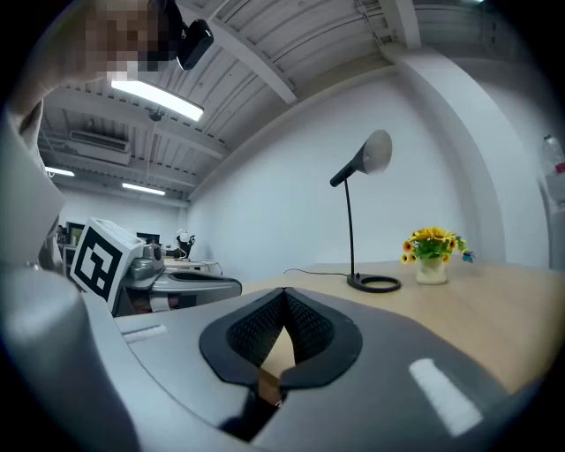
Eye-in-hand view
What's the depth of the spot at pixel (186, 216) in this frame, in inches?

166.6 inches

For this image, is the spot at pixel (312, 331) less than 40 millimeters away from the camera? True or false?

False

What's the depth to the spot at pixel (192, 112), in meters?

1.128 meters

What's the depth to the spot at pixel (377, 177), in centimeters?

87.3 centimeters

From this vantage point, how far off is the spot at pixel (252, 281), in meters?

1.628 meters

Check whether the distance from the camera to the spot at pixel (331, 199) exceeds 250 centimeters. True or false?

False

